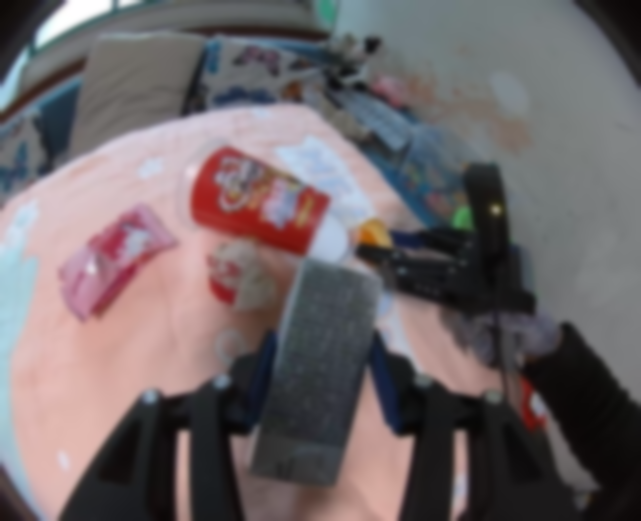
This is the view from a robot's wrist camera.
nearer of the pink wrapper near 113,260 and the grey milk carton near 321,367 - The grey milk carton.
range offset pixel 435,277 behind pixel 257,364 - 9.6 centimetres.
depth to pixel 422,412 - 6.5 centimetres.
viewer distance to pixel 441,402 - 6.4 centimetres.
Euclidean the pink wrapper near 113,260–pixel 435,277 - 27.6 centimetres.
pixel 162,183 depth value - 24.4 centimetres.
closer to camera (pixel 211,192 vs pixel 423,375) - Pixel 423,375.
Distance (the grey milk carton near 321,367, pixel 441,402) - 5.0 centimetres.
